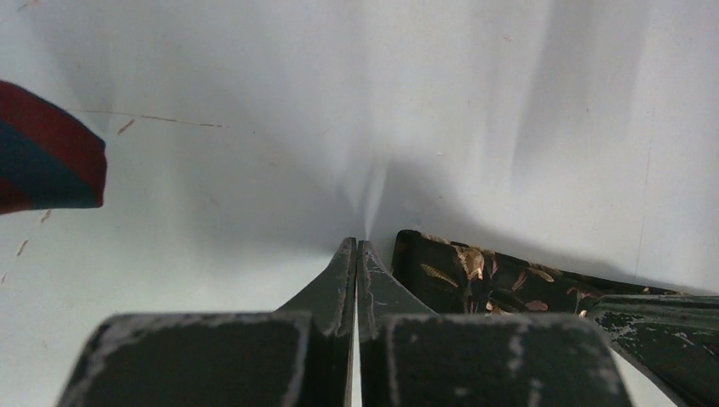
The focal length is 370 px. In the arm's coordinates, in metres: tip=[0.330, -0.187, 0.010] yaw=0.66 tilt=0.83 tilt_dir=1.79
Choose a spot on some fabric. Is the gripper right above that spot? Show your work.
Fabric: pixel (53, 164)
Where the gripper would land: (351, 245)
Gap right in the image ≈ -0.087 m
Gap up in the image ≈ 0.037 m
Image right, in the arm's axes = (cos(yaw), sin(yaw)) = (cos(0.66), sin(0.66)) = (0.790, 0.613)
Image up, in the arm's axes = (-sin(yaw), cos(yaw)) = (-0.613, 0.790)
Move = gap right × image right + gap up × image up = -0.087 × (0.790, 0.613) + 0.037 × (-0.613, 0.790) = (-0.091, -0.024) m
Goal = tip + move = (0.330, -0.187) + (-0.091, -0.024) = (0.239, -0.211) m
Distance to move = √((-0.091)² + (-0.024)²) = 0.094 m
Lined up (within 0.02 m)? 0.094 ≥ 0.02, so no
